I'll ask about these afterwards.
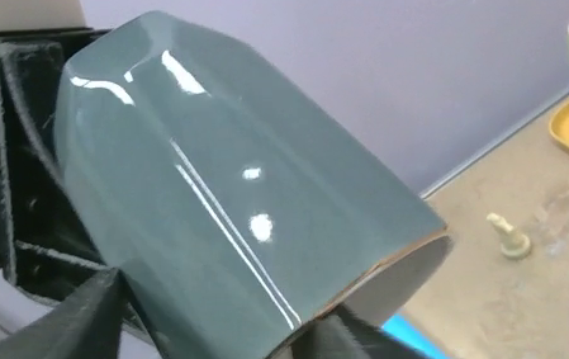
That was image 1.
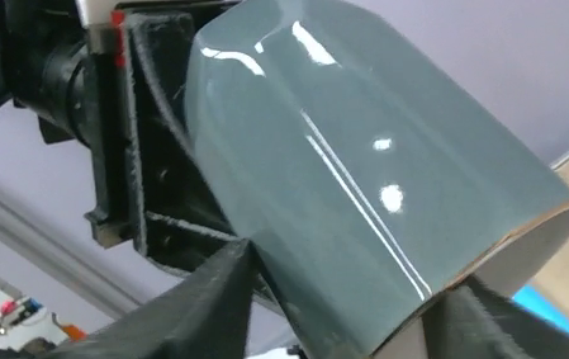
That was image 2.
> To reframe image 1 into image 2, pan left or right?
left
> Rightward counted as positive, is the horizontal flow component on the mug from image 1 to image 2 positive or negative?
positive
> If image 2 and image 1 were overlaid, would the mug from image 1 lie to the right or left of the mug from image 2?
left
